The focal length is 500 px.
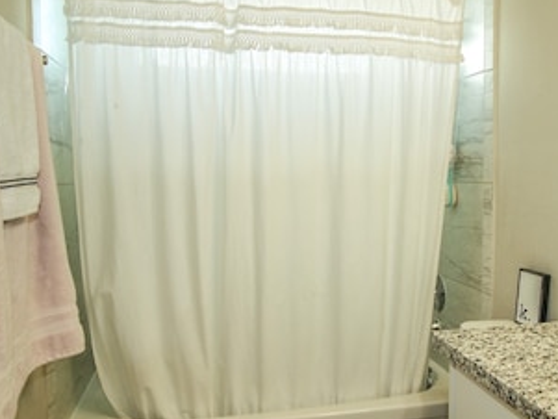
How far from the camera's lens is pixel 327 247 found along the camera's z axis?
193 centimetres

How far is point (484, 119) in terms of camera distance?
187 centimetres

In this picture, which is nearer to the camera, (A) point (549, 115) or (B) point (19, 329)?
(B) point (19, 329)

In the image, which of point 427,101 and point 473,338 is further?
point 427,101

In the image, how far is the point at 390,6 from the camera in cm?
189

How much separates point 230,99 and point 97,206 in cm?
60

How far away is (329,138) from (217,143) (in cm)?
42

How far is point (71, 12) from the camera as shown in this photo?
1807mm

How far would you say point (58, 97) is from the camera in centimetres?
198

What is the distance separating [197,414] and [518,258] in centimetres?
131

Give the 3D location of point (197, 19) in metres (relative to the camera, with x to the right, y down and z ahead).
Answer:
(-0.27, -0.67, 1.83)

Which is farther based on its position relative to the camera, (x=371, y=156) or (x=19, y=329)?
(x=371, y=156)

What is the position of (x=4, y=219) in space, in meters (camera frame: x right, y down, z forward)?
(-0.55, 0.02, 1.12)

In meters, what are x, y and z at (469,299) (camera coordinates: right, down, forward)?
(0.81, 0.38, 2.00)

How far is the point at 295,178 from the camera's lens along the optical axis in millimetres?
1898

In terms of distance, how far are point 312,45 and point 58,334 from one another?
1.27 meters

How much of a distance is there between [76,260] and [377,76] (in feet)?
4.57

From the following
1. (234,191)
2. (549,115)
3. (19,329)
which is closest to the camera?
(19,329)

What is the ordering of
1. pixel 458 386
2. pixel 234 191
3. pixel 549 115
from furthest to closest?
1. pixel 234 191
2. pixel 549 115
3. pixel 458 386

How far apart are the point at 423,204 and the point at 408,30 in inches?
26.6

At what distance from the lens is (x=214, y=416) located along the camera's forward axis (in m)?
1.90

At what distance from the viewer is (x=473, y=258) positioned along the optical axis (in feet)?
6.44

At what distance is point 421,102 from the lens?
190 cm
